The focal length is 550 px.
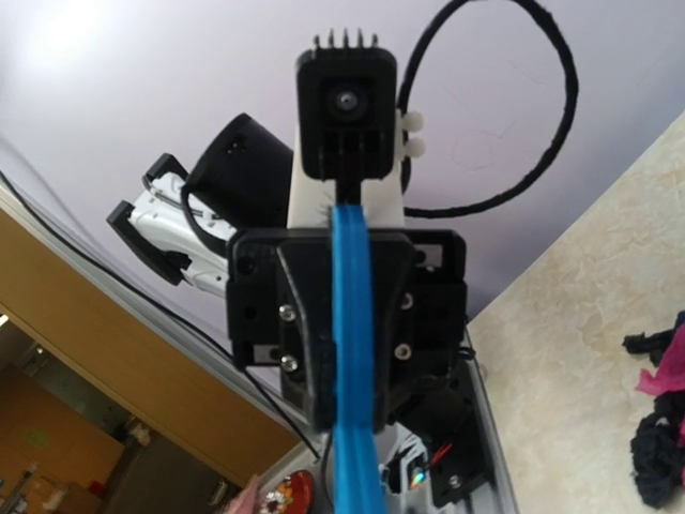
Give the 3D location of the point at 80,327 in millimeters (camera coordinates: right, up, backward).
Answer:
(-671, -182, -1343)

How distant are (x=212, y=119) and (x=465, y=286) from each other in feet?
1.778

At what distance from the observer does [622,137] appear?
2.141ft

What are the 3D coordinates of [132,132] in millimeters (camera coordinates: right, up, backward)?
(-276, 168, -699)

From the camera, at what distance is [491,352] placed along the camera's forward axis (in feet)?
1.989

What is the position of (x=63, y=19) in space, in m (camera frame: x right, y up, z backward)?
(-0.361, 0.314, -0.642)

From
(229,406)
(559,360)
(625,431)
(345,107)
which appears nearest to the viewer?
(345,107)

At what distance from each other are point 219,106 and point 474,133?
0.325m

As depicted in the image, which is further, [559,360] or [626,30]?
[626,30]

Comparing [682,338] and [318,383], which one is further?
[682,338]

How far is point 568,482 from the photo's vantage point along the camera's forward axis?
0.386 meters

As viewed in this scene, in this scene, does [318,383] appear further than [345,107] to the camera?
No

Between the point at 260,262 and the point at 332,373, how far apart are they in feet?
0.249

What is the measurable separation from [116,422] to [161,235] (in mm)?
4120

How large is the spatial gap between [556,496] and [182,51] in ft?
2.083

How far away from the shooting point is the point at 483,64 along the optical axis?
63.1 cm

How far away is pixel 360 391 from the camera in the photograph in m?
0.120

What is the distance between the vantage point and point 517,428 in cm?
48.0

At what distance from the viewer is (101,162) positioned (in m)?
0.717

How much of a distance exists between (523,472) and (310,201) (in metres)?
0.338

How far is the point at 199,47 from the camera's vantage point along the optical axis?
2.131 ft

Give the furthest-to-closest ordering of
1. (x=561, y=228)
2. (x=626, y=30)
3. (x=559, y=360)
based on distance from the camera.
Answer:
(x=561, y=228)
(x=626, y=30)
(x=559, y=360)

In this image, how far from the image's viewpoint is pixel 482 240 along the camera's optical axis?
719 mm
